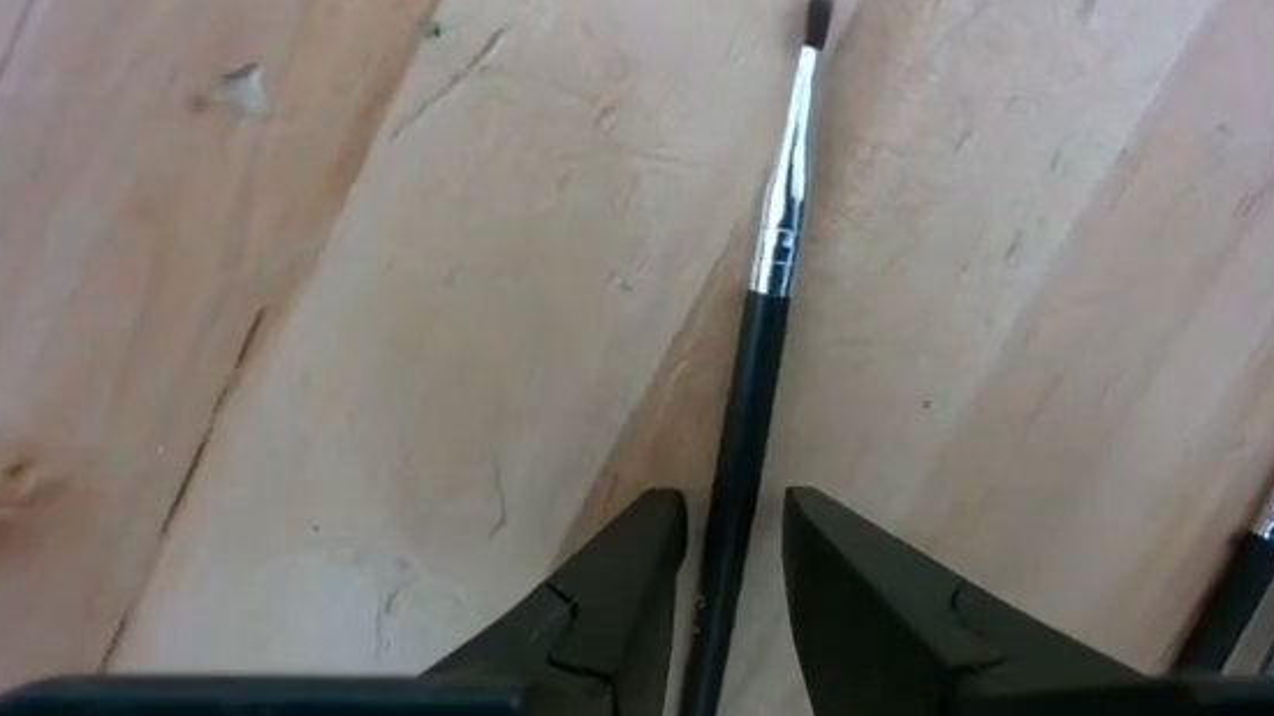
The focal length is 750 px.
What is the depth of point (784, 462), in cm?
10.2
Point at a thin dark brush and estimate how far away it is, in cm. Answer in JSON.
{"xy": [818, 15], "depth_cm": 8.5}
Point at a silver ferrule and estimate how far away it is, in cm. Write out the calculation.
Pixel: (781, 225)
Edge pixels: (769, 295), (810, 48)
Span in pixels = sqrt((810 - 769)**2 + (295 - 48)**2) = 250 px
True span ~ 2.9 cm
Distance from the camera = focal length * true span / span in pixels = 750 * 2.9 / 250 = 8.7 cm
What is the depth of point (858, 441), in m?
0.10
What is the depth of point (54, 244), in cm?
8.0
